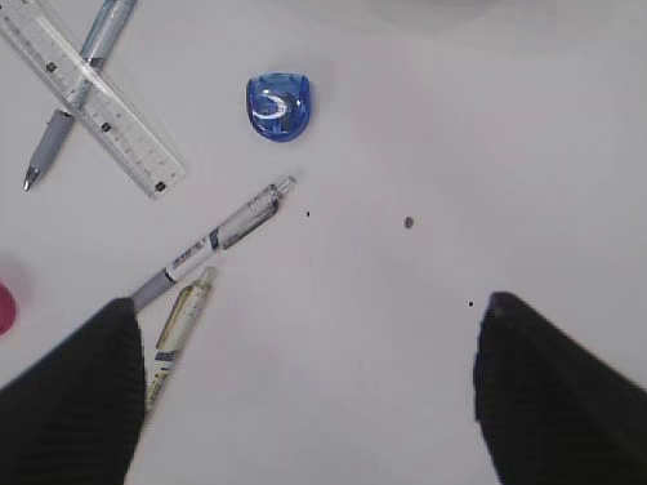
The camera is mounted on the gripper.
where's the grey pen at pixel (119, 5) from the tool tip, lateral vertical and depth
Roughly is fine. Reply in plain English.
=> 11 cm to the left, 1 cm up and 31 cm forward, relative to the hand.
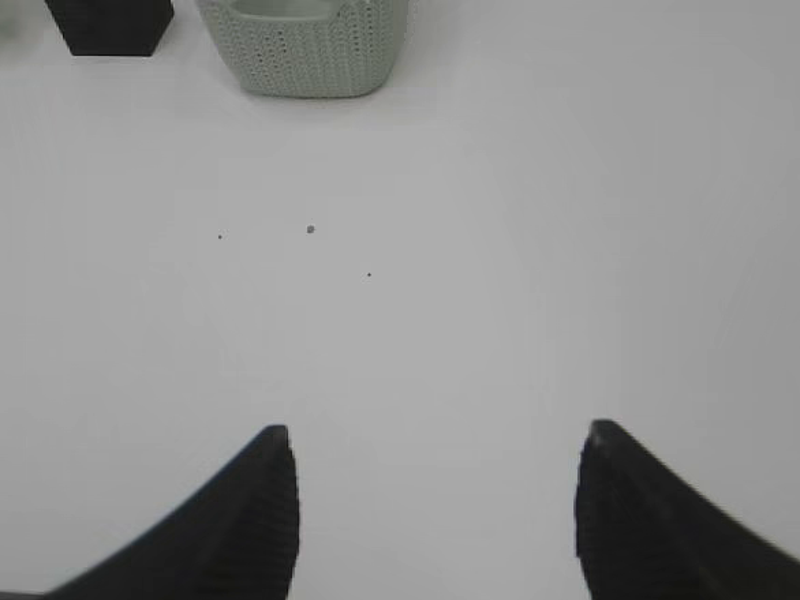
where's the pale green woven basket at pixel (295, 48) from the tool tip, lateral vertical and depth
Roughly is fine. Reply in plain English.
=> 9 cm to the left, 4 cm up and 43 cm forward, relative to the hand.
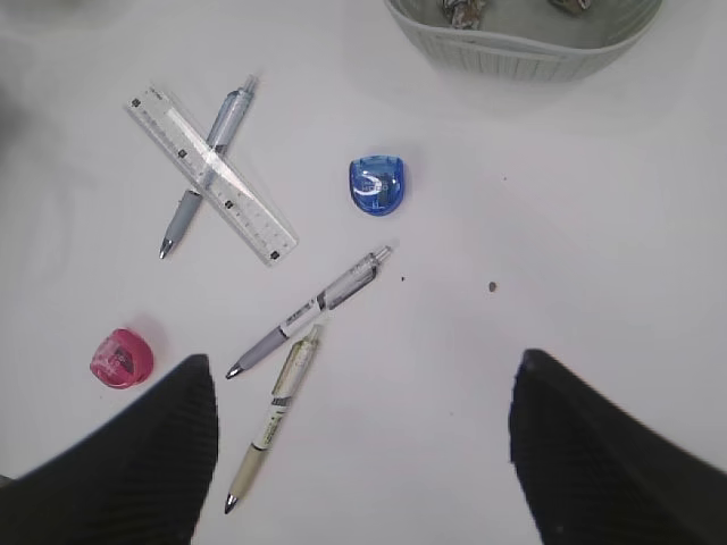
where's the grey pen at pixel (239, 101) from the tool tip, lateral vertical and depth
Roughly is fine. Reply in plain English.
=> 8 cm to the left, 0 cm up and 32 cm forward, relative to the hand.
